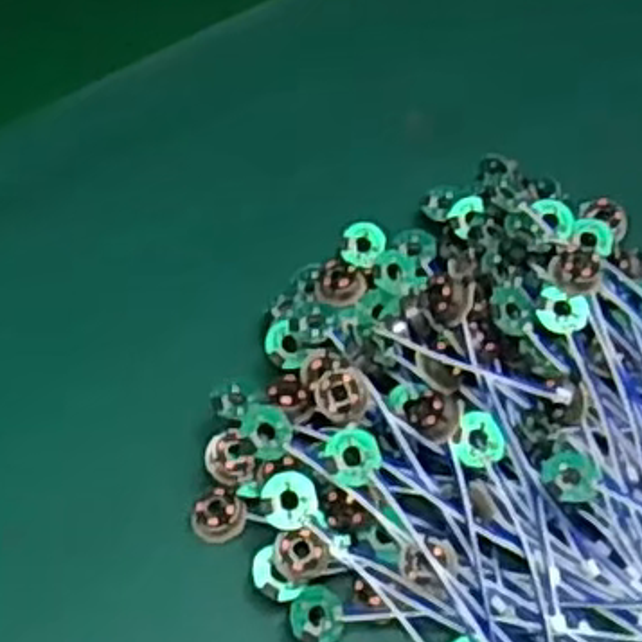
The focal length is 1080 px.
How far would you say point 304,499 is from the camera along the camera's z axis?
343 mm

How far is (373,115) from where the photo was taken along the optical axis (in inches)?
18.56

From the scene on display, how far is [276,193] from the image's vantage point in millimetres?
451

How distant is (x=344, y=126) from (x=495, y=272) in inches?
4.97

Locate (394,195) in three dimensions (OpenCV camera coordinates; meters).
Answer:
(0.030, -0.052, 0.447)

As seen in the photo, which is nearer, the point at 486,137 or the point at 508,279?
the point at 508,279

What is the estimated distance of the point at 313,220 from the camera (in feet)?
1.452

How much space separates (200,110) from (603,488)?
0.236 meters

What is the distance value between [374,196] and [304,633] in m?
0.188

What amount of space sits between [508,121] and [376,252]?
4.12 inches

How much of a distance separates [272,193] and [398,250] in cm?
6.9

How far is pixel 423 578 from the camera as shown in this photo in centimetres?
33.6

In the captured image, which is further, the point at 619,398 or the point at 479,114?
the point at 479,114

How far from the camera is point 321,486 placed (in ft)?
1.127

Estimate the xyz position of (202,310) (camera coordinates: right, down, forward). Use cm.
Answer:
(-4.5, -0.4, 40.9)

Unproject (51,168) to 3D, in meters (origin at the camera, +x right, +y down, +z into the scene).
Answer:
(-0.114, -0.065, 0.448)

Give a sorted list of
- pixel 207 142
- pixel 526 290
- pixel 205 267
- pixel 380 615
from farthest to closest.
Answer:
pixel 207 142, pixel 205 267, pixel 526 290, pixel 380 615

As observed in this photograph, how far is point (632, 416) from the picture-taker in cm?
36.7

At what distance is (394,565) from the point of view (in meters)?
0.343

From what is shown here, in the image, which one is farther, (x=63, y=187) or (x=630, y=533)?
(x=63, y=187)

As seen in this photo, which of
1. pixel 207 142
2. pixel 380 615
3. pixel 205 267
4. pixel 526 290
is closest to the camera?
pixel 380 615

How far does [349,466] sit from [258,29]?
0.791 ft

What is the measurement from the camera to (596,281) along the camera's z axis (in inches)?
14.78
